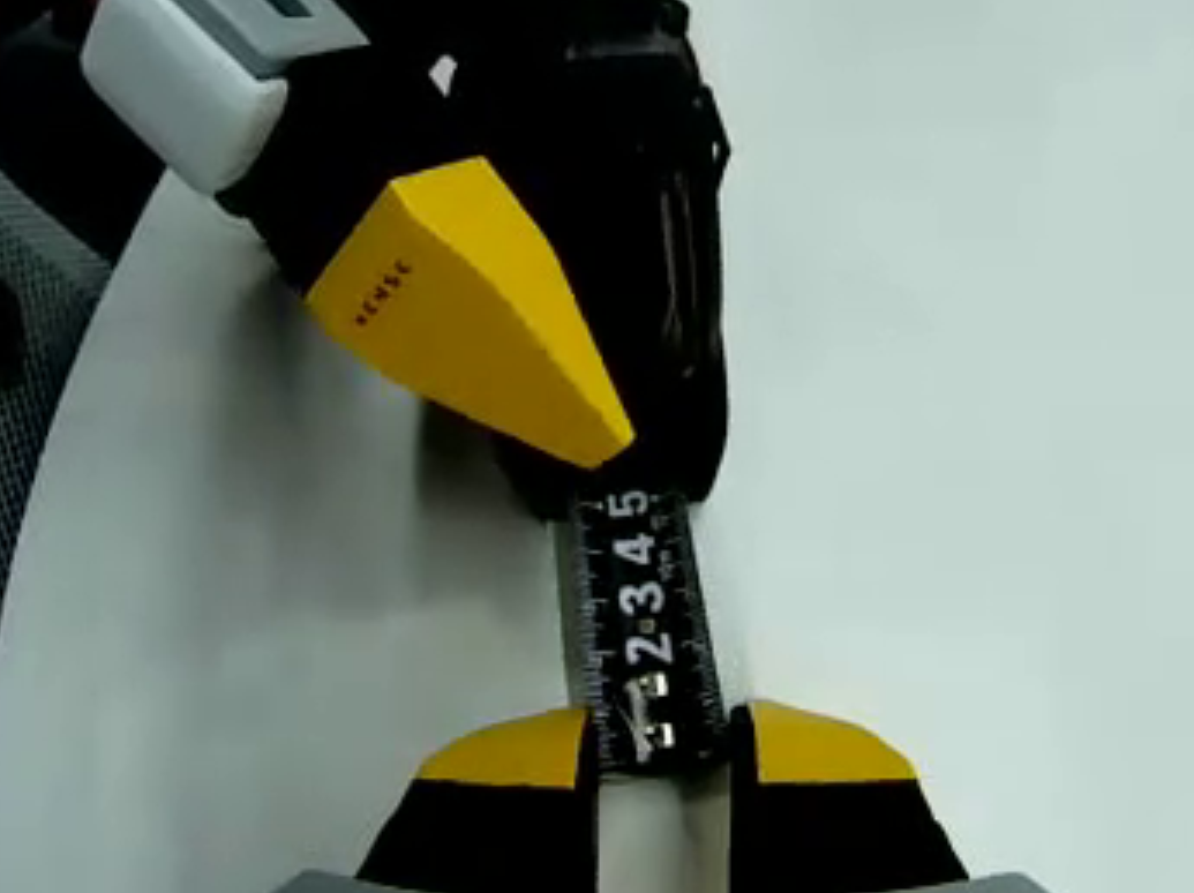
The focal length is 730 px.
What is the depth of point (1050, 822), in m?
0.105
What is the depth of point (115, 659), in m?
0.130
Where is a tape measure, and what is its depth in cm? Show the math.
Position in the image: (638, 624)
Opposite edges: (574, 645), (704, 621)
Apparent size = √((704 − 574)² + (645 − 621)²) = 132 px
True size ≈ 2.3 cm
Distance from the camera = focal length × true size ÷ apparent size = 730 × 2.3 ÷ 132 = 12.7 cm
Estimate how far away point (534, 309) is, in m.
0.103
